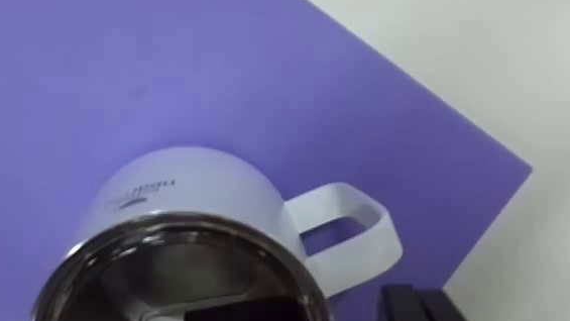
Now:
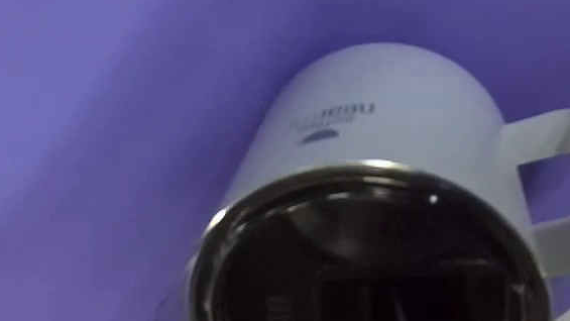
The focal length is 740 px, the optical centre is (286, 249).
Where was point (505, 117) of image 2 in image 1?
[282, 194]
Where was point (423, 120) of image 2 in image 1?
[176, 186]
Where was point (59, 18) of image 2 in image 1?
out of view
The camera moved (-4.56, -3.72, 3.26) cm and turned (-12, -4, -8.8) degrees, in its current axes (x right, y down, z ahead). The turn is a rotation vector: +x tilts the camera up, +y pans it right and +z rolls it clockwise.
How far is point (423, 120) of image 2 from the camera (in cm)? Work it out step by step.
In image 1: (176, 186)
Lens distortion: small
Corrected for the turn = (176, 186) rotated by (12, 4, 8.8) degrees = (248, 13)
Disparity in x = 248 − 423 = -175 px
Pixels from centre = 248 − 286 = -38 px
Depth = (focal length × move right − pixels from centre × move ahead) / disparity = (740 × (-4.56) − (-38) × 3.26) / (-175) = (-3374.4 − (-123.88)) / (-175) = -3250.52 / (-175) = 18.6 cm
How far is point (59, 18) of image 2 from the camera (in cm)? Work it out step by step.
In image 1: out of view, so can't triangulate
Estimated depth ≈ 24.3 cm
